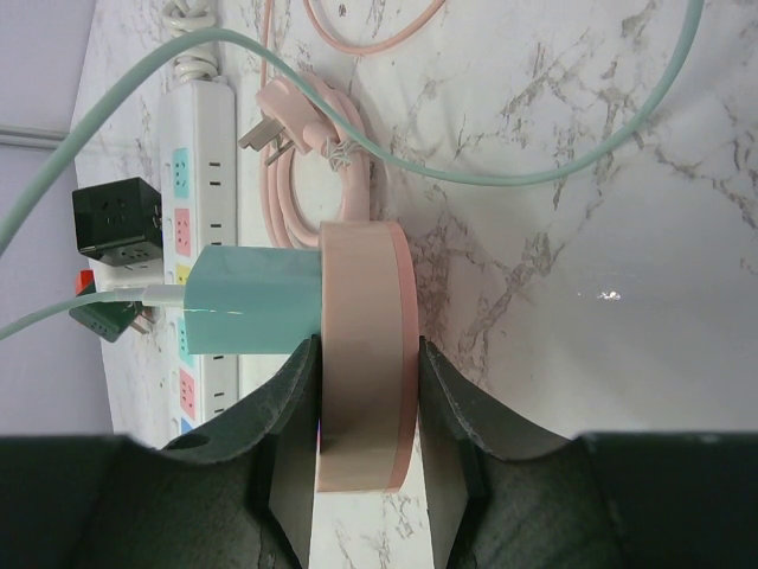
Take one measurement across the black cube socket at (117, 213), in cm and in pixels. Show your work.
True size ≈ 7.5 cm
Endpoints: (114, 181), (123, 265)
Size in the image = √((123 - 114)² + (265 - 181)²) = 84 px
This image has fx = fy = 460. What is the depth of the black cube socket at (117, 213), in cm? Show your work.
Distance from the camera = focal length · true size / size in the image = 460 · 7.5 / 84 = 41.1 cm
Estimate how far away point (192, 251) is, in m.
0.326
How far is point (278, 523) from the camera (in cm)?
7.6
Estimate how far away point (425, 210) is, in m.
0.196
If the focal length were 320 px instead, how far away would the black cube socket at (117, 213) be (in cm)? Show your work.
Distance from the camera = focal length · true size / size in the image = 320 · 7.5 / 84 = 28.6 cm
